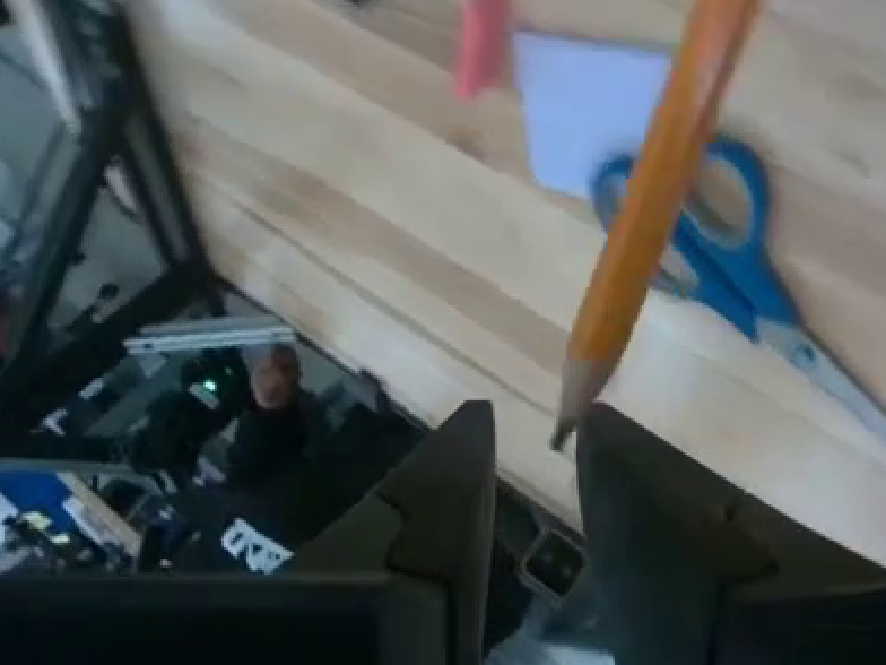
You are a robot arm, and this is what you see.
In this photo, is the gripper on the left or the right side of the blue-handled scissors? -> left
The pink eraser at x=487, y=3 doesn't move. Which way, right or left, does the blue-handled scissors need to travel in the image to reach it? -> left
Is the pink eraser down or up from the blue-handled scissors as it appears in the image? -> up
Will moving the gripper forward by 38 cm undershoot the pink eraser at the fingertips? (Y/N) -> N
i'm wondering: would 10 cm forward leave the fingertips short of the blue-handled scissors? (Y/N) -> Y
